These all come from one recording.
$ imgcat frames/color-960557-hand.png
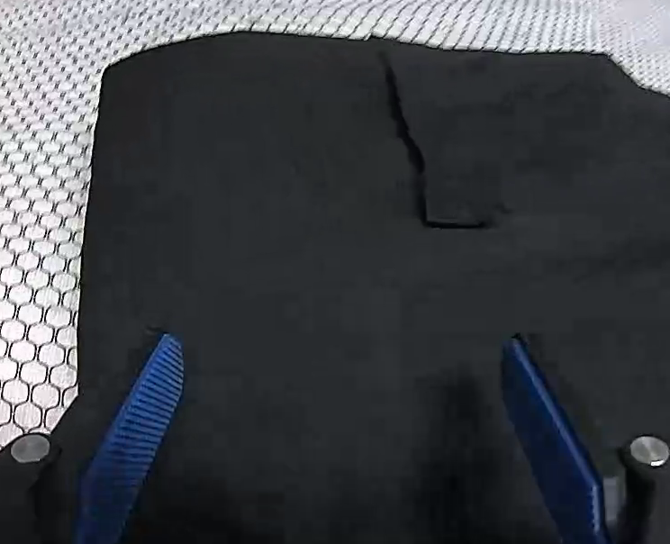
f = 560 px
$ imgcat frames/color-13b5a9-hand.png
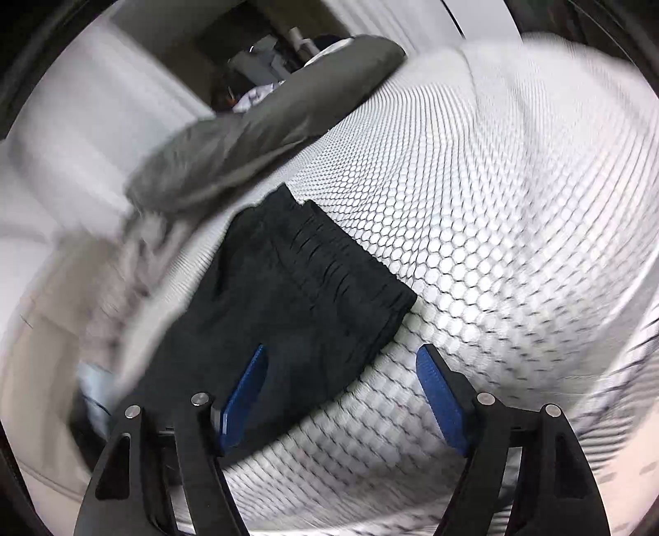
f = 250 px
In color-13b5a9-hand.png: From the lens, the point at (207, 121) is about 0.62 m away.
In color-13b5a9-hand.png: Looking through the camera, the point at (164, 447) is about 0.06 m away.
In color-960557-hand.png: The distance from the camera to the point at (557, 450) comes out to 0.09 m.
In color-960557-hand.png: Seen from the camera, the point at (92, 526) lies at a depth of 0.07 m.
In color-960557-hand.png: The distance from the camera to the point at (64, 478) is 0.07 m.
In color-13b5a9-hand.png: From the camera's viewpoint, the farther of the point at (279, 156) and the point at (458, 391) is the point at (279, 156).
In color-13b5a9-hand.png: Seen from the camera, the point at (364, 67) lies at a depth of 0.42 m.
